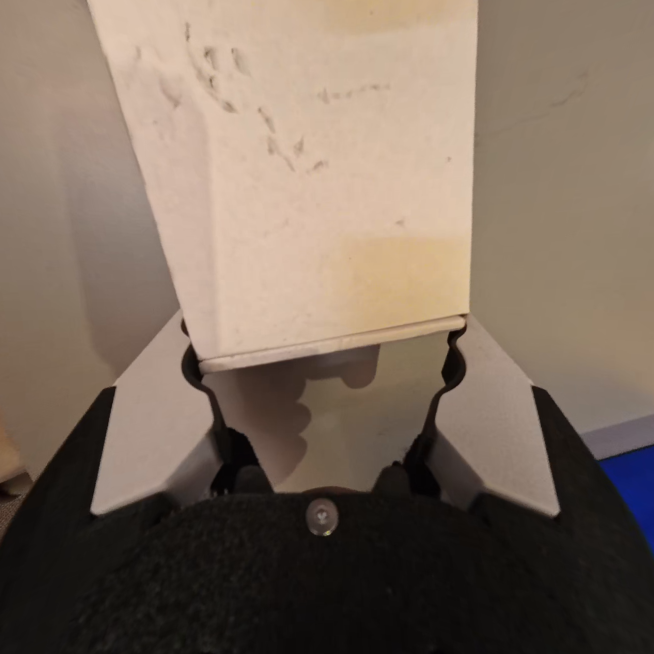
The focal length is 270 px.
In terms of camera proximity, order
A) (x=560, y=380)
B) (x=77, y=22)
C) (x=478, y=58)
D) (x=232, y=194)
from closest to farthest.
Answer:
(x=232, y=194), (x=77, y=22), (x=478, y=58), (x=560, y=380)

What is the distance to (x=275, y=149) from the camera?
3.20 inches

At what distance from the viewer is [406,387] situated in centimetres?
17.8

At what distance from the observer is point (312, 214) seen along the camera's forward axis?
88 mm

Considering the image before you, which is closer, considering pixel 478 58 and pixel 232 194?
pixel 232 194

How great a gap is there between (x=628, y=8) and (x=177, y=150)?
22.0cm

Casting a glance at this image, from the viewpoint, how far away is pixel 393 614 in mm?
39

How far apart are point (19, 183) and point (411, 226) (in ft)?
0.550

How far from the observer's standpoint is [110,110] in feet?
0.384

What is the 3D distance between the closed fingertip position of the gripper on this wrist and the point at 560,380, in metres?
0.178

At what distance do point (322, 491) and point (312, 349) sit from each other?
13.7 centimetres

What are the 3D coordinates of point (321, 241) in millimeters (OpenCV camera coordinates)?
(-2, -28, 91)

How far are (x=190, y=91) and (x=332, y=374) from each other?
0.452 feet

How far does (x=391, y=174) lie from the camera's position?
8.8 cm

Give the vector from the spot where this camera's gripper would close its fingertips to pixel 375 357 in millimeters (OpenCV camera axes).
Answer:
(31, 34, 17)

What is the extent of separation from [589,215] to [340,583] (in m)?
0.218

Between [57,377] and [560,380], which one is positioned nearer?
[57,377]

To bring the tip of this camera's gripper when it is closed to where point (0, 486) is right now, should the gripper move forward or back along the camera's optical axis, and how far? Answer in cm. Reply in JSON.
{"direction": "forward", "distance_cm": 6.1}

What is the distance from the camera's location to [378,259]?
9.5cm

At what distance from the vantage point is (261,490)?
56 millimetres

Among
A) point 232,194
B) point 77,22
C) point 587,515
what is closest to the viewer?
point 587,515

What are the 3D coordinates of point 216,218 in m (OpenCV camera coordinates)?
(-0.034, -0.033, 0.084)

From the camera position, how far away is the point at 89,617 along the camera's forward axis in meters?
0.039

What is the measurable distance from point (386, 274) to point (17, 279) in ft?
0.563

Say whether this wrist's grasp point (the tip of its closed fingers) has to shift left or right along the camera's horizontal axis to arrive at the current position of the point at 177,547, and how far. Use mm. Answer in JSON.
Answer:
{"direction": "left", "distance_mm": 24}

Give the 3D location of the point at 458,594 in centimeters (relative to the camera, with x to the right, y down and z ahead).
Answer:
(2.0, 4.0, 4.1)

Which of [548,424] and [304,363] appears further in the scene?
[304,363]
